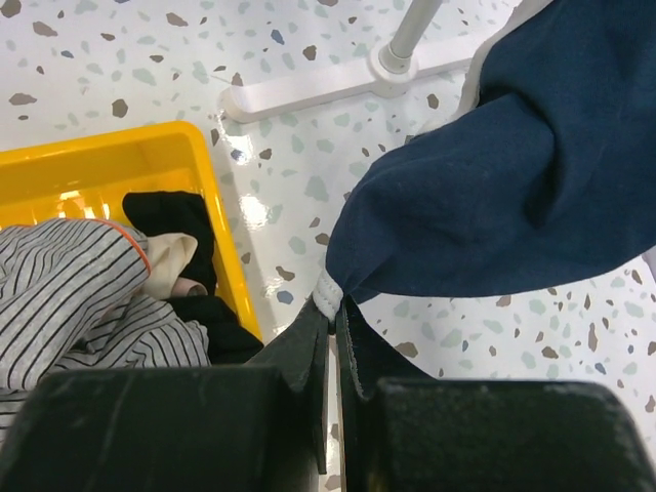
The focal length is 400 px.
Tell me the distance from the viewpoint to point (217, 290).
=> 33.4 cm
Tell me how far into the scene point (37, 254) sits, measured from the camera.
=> 19.7 cm
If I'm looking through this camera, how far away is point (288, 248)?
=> 38.6 cm
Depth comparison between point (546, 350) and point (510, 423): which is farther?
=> Point (546, 350)
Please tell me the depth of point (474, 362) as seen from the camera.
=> 40.6 cm
